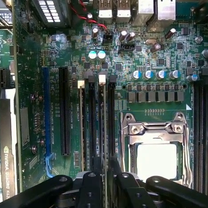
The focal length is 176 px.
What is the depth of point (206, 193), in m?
0.192
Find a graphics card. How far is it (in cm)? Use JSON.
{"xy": [7, 147], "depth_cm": 11.6}
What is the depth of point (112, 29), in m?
0.184
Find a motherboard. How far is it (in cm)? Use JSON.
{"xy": [39, 58], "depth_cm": 16.0}
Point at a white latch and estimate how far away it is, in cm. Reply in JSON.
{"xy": [102, 79], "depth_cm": 16.7}
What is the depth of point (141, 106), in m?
0.187
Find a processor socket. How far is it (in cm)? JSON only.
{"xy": [156, 156], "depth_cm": 18.3}
